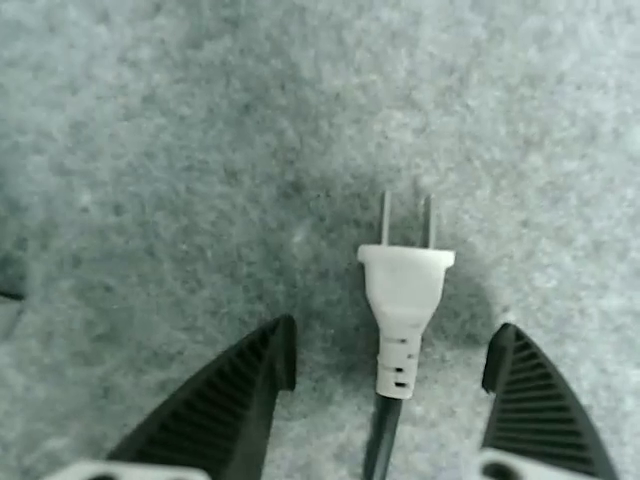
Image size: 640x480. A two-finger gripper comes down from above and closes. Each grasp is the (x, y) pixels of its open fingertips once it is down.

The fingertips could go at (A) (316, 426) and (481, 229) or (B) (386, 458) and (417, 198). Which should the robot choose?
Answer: B

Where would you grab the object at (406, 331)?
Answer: [[303, 299], [483, 319]]

